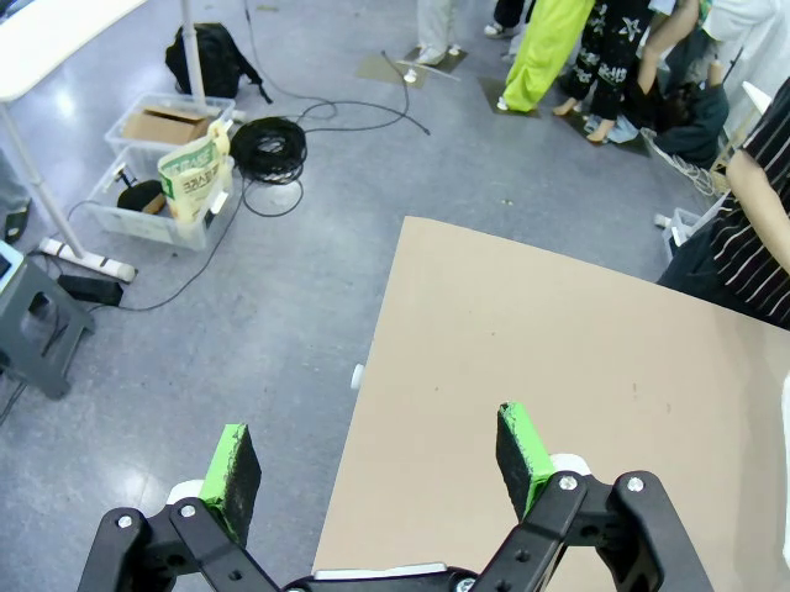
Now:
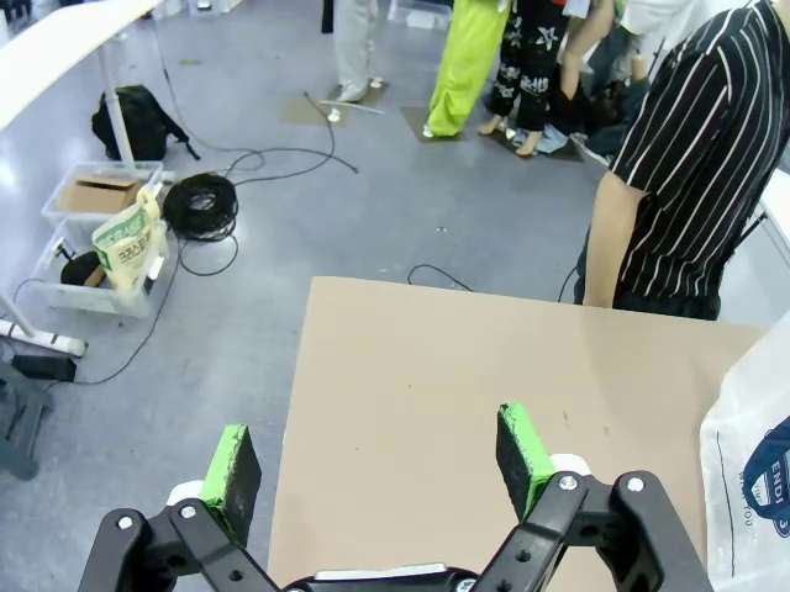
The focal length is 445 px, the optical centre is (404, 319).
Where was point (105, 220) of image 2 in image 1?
[171, 150]
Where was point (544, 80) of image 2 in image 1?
[623, 71]
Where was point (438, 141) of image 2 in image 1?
[512, 115]
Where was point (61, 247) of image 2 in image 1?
[121, 172]
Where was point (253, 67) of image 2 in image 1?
[332, 20]
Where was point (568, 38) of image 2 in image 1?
[649, 33]
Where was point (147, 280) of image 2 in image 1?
[208, 213]
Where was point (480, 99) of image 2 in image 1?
[557, 80]
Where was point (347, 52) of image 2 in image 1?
[429, 16]
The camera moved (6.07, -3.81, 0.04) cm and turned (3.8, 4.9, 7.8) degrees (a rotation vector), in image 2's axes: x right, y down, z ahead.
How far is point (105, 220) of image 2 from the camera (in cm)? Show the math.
Same point in image 1: (171, 150)
Lens distortion: too large to triangulate
Estimated depth ≈ 156.3 cm
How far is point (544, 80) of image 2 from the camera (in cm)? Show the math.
Same point in image 1: (623, 71)
Lens distortion: too large to triangulate
Estimated depth ≈ 226.9 cm
